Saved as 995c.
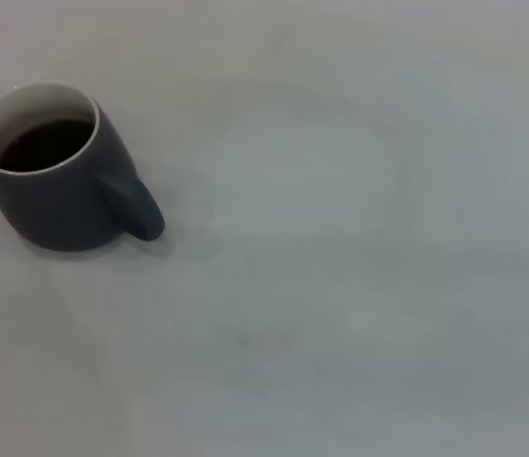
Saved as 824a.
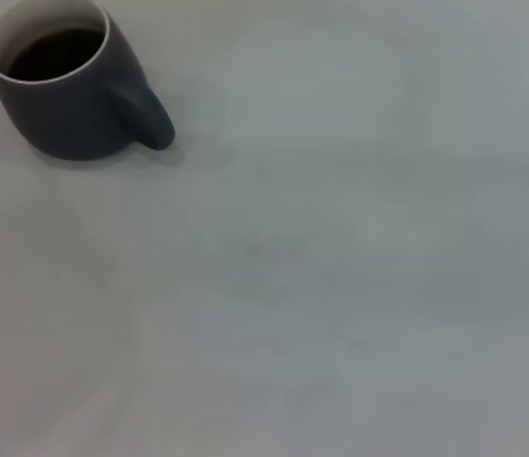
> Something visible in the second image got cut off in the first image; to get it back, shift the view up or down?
Down.
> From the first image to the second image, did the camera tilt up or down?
Down.
